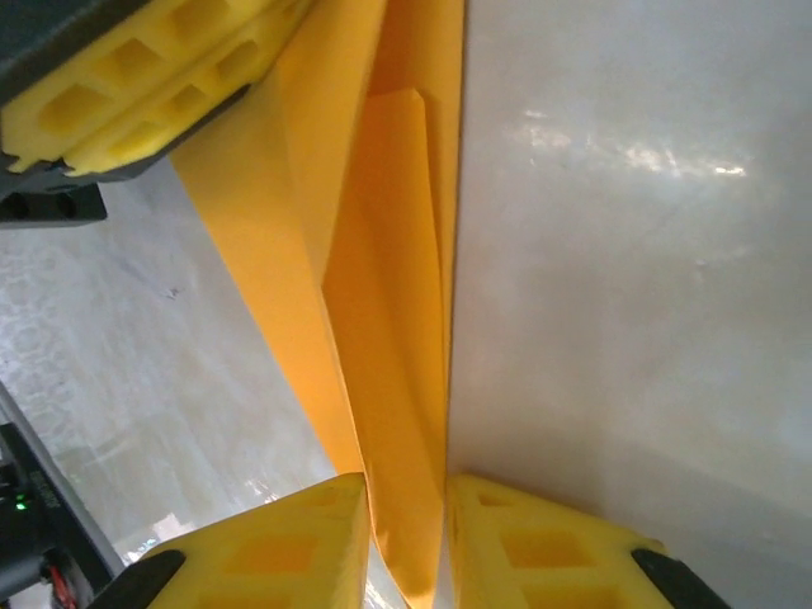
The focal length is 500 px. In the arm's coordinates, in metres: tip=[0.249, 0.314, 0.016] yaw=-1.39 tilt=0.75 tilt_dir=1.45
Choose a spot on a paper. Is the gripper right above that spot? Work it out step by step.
Paper: pixel (387, 329)
Spot straight below the gripper: (422, 489)
Gap right in the picture ≈ -0.008 m
Gap up in the picture ≈ 0.031 m
Picture right, in the arm's axes = (cos(yaw), sin(yaw)) = (cos(-1.39), sin(-1.39)) = (0.180, -0.984)
Picture up, in the arm's axes = (-sin(yaw), cos(yaw)) = (0.984, 0.180)
Move = gap right × picture right + gap up × picture up = -0.008 × (0.180, -0.984) + 0.031 × (0.984, 0.180) = (0.029, 0.013) m
Target = tip + move = (0.249, 0.314) + (0.029, 0.013) = (0.278, 0.327) m
Distance to move = √(0.029² + 0.013²) = 0.032 m
Lined up (within 0.02 m)? 0.032 ≥ 0.02, so no
